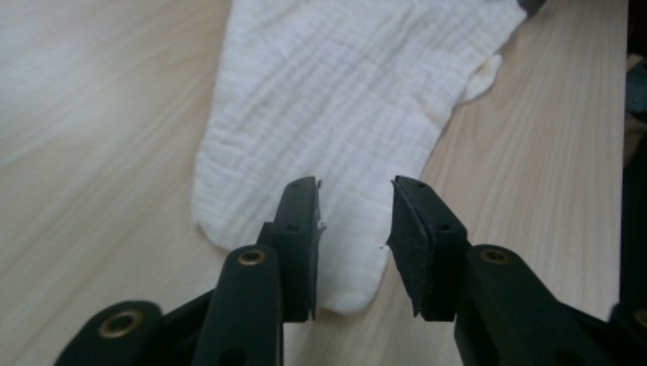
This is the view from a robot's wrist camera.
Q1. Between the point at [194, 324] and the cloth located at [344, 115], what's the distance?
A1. Between the point at [194, 324] and the cloth located at [344, 115], the distance is 14.0 cm.

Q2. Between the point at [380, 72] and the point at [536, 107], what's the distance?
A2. Between the point at [380, 72] and the point at [536, 107], the distance is 9.9 cm.

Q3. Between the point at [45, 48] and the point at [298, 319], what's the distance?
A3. Between the point at [45, 48] and the point at [298, 319], the distance is 22.3 cm.

